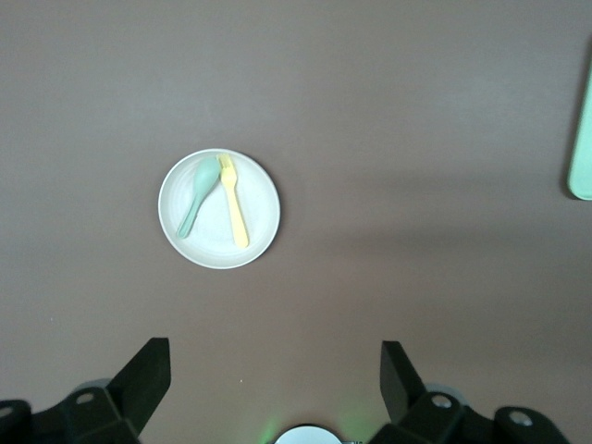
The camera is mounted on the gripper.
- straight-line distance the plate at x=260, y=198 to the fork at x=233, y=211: 5 centimetres
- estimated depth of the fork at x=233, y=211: 60 centimetres
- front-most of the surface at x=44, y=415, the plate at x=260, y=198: the surface at x=44, y=415
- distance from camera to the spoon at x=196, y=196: 59 centimetres
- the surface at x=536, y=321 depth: 64 centimetres
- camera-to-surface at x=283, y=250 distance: 62 centimetres
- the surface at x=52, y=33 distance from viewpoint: 55 centimetres
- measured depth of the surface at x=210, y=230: 62 centimetres
